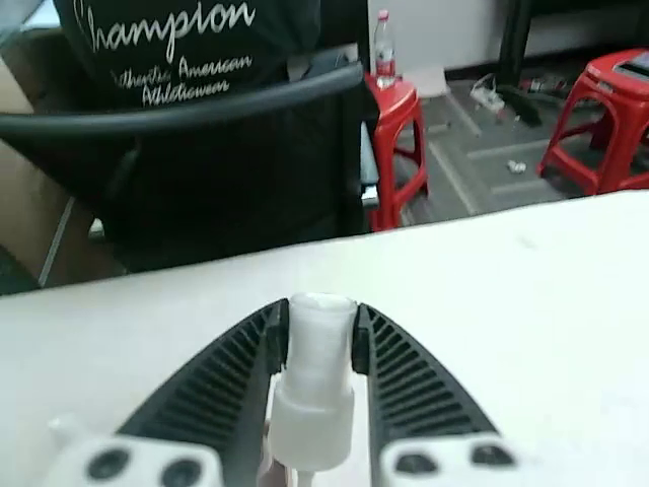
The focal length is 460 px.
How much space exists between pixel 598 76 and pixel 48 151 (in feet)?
4.803

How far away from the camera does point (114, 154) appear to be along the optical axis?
1.939 ft

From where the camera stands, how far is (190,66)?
27.83 inches

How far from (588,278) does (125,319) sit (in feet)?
1.650

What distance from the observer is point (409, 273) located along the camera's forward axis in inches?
20.15

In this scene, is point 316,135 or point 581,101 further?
point 581,101

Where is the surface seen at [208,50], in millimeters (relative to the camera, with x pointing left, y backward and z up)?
(167, -697, 283)

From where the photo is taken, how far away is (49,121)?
0.494 meters

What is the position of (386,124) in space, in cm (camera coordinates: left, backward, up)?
(-19.5, -132.3, 32.6)

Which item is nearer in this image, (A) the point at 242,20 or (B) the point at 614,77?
(A) the point at 242,20

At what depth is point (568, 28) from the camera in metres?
2.063

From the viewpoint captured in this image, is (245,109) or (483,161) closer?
(245,109)

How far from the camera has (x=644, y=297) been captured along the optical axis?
0.454 meters

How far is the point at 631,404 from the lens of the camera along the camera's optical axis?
389 millimetres

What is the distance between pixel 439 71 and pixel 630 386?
6.663 feet

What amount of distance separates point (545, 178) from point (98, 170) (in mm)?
1530

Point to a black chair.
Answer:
(203, 132)

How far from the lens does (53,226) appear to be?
4.185 ft
